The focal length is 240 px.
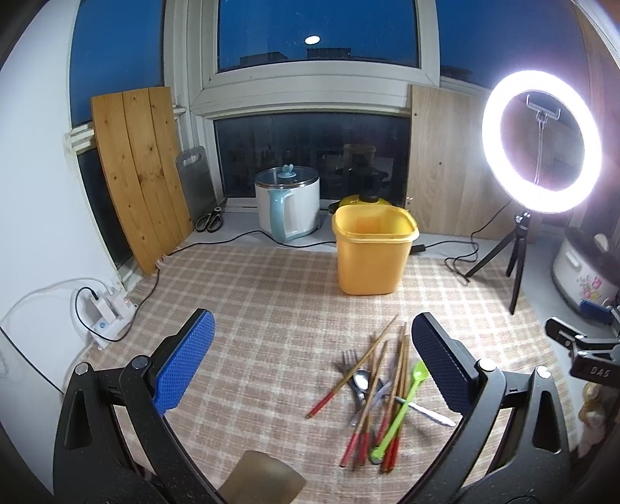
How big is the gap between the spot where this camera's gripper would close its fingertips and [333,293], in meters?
0.334

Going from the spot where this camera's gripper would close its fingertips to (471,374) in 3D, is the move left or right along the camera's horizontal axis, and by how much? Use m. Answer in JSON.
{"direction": "right", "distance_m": 0.054}

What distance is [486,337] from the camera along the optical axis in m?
0.329

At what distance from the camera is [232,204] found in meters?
0.804

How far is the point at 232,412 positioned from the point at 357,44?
32.82 inches

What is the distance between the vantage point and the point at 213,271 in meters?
0.513

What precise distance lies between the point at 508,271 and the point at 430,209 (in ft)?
0.930

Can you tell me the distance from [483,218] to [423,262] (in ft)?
0.938

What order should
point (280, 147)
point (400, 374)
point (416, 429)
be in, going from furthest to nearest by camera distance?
point (280, 147)
point (400, 374)
point (416, 429)

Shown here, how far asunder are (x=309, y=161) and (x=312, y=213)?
0.209 meters

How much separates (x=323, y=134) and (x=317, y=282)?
1.464ft

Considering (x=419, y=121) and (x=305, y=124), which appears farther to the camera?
(x=305, y=124)

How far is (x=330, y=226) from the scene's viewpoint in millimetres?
676

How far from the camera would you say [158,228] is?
1.722ft

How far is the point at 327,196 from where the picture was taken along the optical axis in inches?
30.67

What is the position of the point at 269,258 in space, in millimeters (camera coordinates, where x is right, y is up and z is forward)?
(-95, -31, 551)

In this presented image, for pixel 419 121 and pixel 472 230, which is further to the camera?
pixel 472 230

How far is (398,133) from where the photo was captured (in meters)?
0.622

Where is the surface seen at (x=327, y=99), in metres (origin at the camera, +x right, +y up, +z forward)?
(0.043, 0.385, 0.546)

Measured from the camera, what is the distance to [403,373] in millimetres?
298

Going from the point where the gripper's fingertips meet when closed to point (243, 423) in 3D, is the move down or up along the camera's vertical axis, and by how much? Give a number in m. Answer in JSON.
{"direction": "down", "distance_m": 0.201}

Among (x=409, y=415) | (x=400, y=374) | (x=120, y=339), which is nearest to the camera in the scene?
(x=409, y=415)

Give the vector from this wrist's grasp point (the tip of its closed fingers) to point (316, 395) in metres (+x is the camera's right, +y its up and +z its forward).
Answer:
(0.008, -0.173, 0.155)

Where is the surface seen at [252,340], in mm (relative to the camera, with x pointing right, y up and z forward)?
(-96, -157, 365)

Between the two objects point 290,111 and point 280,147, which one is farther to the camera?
point 280,147

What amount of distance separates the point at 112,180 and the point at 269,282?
41.5 cm

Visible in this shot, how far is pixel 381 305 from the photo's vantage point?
423mm
